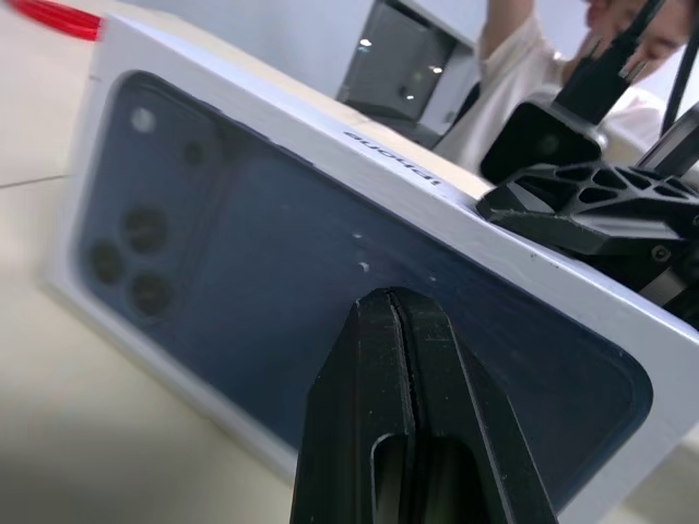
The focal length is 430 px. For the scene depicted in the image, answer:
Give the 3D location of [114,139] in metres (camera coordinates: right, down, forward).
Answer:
(-0.070, -0.037, 0.125)

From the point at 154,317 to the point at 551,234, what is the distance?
0.118 metres

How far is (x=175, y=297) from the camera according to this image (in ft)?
0.426

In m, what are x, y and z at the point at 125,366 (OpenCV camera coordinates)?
(-0.075, 0.034, 0.141)

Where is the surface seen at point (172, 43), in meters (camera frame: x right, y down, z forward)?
(-0.051, -0.063, 0.121)

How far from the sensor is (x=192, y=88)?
0.112 metres

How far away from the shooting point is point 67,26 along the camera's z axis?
40.9cm

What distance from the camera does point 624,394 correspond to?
96 mm

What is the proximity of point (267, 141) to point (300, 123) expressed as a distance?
0.034ft

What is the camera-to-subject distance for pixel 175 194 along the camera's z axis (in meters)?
0.122

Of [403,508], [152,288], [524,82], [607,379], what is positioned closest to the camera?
[403,508]

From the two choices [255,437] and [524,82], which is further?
[524,82]

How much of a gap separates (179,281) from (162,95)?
52 mm

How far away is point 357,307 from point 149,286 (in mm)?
80

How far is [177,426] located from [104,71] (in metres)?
0.107

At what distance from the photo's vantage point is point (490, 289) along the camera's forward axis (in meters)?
0.100

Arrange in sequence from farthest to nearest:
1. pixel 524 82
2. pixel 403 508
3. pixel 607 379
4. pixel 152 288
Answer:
pixel 524 82 > pixel 152 288 > pixel 607 379 > pixel 403 508

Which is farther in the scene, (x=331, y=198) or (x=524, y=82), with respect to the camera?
(x=524, y=82)

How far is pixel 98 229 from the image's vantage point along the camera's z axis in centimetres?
13.5

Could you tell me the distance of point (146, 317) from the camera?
0.136m

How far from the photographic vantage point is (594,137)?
162 mm

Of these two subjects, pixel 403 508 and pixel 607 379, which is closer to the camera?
pixel 403 508

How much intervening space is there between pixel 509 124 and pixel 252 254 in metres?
0.124
